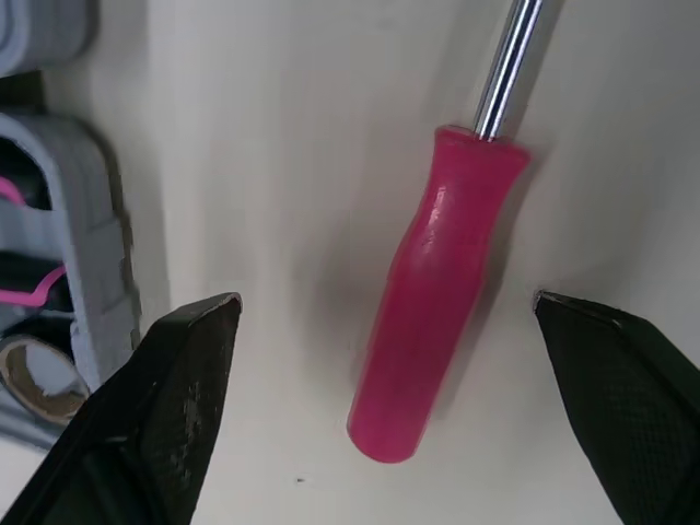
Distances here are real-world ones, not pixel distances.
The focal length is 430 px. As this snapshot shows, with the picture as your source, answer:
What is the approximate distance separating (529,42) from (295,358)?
10.4cm

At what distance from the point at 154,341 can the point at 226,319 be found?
22 millimetres

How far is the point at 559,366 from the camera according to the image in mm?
89

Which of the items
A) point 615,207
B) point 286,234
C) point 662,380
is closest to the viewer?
point 662,380

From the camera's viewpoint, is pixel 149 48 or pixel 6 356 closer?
pixel 149 48

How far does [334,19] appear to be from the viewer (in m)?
0.091

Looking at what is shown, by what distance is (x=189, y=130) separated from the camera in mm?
109

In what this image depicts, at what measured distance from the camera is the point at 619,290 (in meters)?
0.100

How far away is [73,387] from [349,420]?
9.3 centimetres

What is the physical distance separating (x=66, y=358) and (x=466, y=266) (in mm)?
121

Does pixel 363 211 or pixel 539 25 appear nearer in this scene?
pixel 539 25

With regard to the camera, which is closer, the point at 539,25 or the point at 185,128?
the point at 539,25

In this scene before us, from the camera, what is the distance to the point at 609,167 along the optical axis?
0.297ft

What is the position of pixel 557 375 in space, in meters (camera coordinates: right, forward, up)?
(0.044, 0.091, -0.024)

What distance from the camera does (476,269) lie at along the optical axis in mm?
94

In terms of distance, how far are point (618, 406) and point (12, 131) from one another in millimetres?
134

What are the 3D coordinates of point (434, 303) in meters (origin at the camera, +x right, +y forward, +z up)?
(0.019, 0.096, -0.009)

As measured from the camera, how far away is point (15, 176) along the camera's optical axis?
102 mm

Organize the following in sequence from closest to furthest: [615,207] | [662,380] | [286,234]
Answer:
[662,380], [615,207], [286,234]

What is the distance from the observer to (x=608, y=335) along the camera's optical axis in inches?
2.90

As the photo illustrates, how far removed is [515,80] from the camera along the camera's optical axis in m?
0.087

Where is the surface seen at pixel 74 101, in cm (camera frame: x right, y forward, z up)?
(-6.9, 10.6, 4.1)
